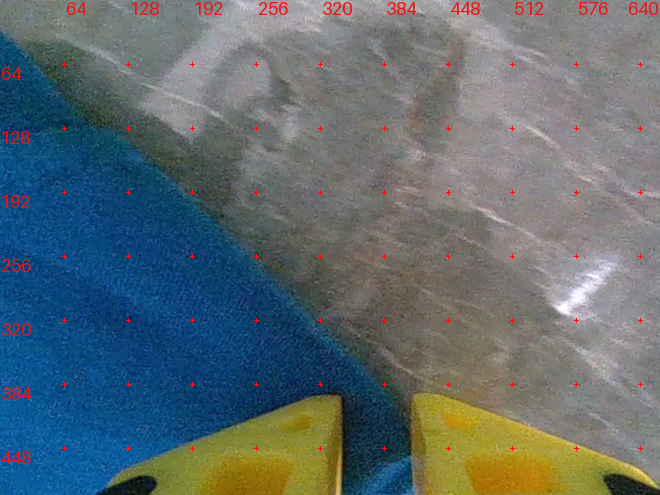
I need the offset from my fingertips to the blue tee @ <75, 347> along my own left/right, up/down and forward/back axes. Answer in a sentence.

The TCP reaches the blue tee @ <75, 347> after a tool-frame translation of 5.1 cm to the left, 1.5 cm up and 0.1 cm forward.

